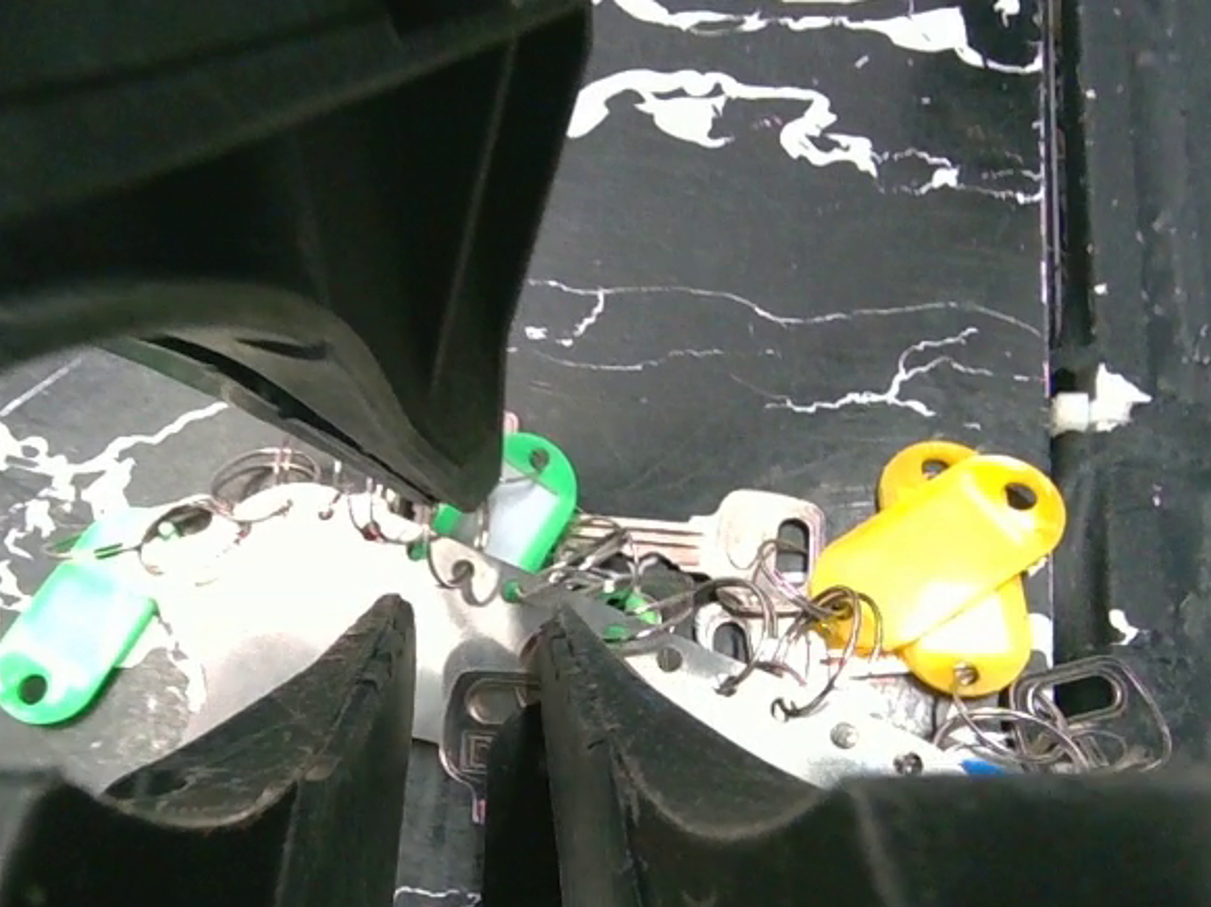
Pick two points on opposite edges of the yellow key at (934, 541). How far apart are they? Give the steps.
Physical size: about 2.2 cm
Edge pixels: (904, 496), (974, 599)
Size in the image = sqrt((974 - 904)^2 + (599 - 496)^2) = 125 px
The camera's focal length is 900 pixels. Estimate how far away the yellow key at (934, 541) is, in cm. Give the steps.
Depth = focal length * physical size / size in the image = 900 * 2.2 / 125 = 15.8 cm
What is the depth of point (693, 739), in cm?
8.6
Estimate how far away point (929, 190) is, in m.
0.197
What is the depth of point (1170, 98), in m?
0.200
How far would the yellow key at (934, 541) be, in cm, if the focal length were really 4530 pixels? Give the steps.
Depth = focal length * physical size / size in the image = 4530 * 2.2 / 125 = 79.7 cm
